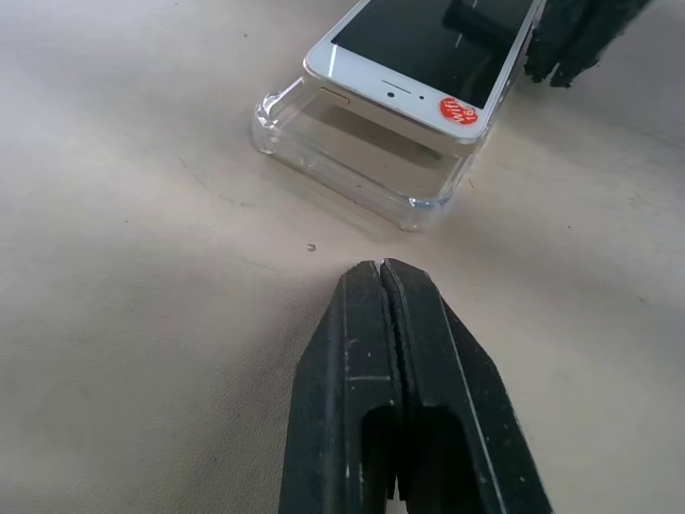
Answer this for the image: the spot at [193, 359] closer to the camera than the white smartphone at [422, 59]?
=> yes
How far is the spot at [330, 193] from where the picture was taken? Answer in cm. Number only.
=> 10.9
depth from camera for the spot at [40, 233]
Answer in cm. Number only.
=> 9.6
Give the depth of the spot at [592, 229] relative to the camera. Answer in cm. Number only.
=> 11.3
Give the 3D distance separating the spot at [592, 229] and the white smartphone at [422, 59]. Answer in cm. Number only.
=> 6.7
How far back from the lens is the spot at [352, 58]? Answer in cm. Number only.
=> 11.6
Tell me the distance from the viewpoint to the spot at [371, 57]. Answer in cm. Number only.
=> 11.8
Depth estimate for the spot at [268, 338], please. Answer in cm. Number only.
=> 8.7
